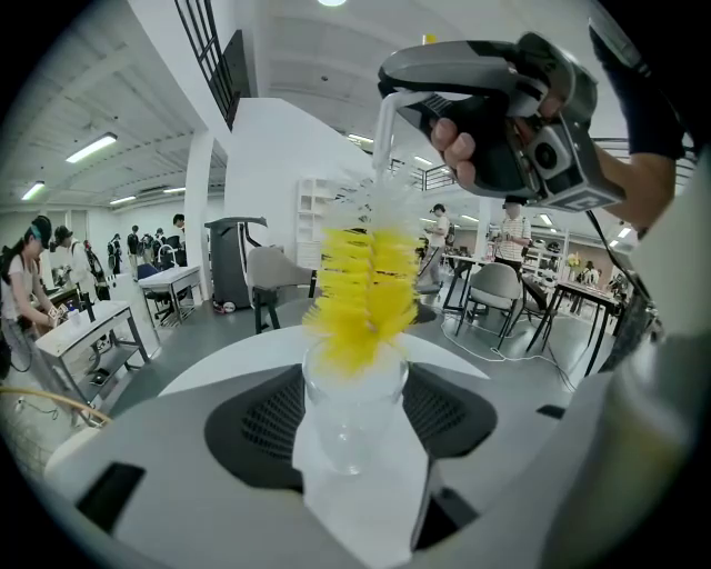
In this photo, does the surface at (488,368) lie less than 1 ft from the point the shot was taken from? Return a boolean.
False
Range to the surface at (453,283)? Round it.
About 7 ft
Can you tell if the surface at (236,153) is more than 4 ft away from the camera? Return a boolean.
True
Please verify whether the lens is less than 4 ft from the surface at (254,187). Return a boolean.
False
